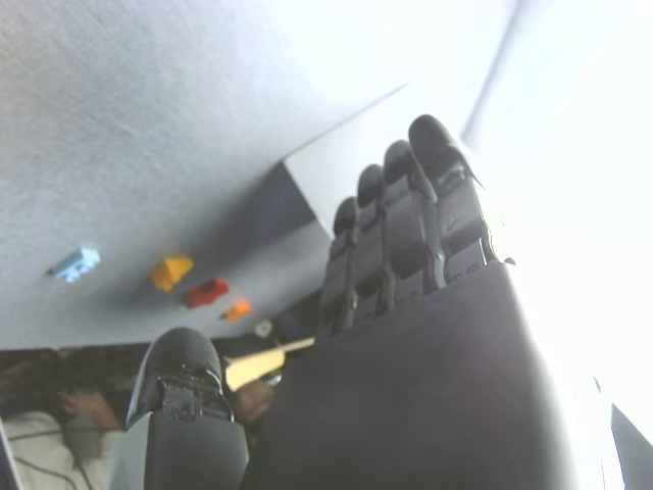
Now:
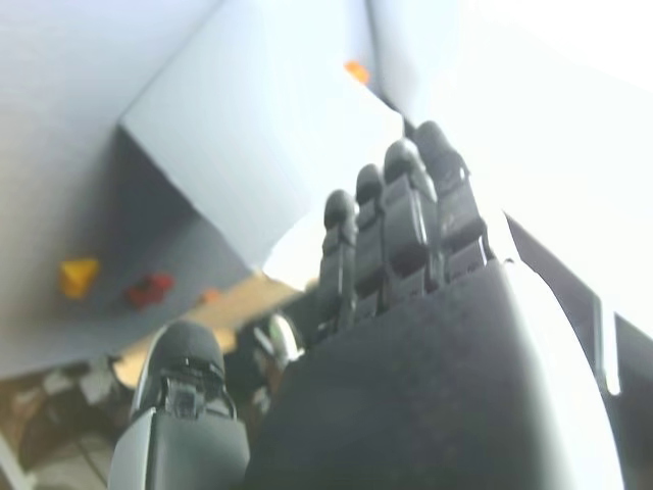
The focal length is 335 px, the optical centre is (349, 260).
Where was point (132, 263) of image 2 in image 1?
[211, 268]
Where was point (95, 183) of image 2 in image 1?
[234, 201]
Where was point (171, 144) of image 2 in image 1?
[328, 193]
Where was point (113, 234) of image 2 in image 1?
[217, 242]
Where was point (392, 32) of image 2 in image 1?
[488, 131]
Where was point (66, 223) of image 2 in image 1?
[195, 227]
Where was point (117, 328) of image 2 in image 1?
[162, 321]
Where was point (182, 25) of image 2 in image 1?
[361, 101]
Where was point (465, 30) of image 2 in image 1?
[558, 153]
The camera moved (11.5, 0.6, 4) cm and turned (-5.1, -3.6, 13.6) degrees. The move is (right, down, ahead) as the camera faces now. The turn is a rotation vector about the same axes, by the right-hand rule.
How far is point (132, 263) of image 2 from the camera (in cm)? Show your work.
Same point in image 1: (211, 268)
Lens distortion: small
Corrected for the turn = (211, 268) rotated by (5.1, 3.6, -13.6) degrees = (237, 268)
Shift in x = 237 - 132 = 105 px
Pixels from centre = 237 - 349 = -112 px
Depth = (focal length * move right - pixels from centre * move ahead) / shift = (335 * 11.5 - (-112) * 4) / 105 = (3852.5 - (-448)) / 105 = 4300.5 / 105 = 41.0 cm
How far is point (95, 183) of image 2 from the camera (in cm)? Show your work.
Same point in image 1: (234, 201)
Lens distortion: small
Corrected for the turn = (234, 201) rotated by (5.1, 3.6, -13.6) degrees = (241, 198)
Shift in x = 241 - 95 = 146 px
Pixels from centre = 241 - 349 = -108 px
Depth = (focal length * move right - pixels from centre * move ahead) / shift = (335 * 11.5 - (-108) * 4) / 146 = (3852.5 - (-432)) / 146 = 4284.5 / 146 = 29.3 cm
